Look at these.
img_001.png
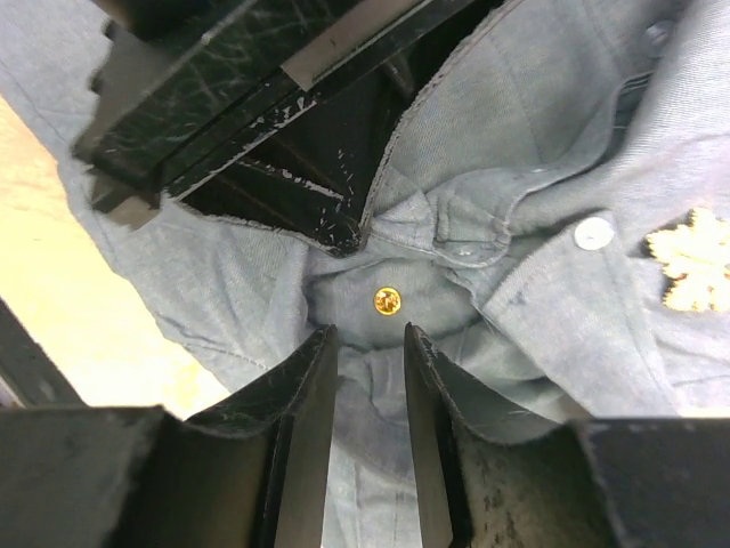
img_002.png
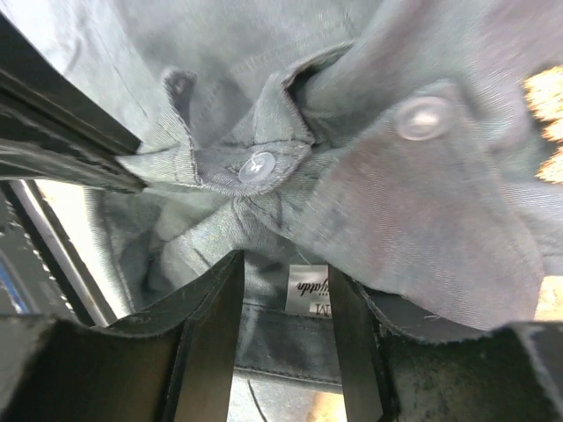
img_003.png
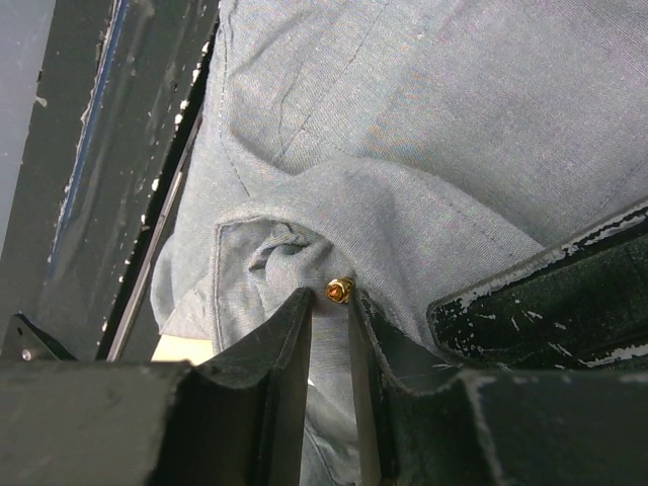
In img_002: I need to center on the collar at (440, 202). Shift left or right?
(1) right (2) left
1
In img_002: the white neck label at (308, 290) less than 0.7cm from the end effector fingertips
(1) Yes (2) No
2
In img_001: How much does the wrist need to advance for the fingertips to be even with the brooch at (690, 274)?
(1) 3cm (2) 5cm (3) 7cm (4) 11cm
1
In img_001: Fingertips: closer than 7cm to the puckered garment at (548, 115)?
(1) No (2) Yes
1
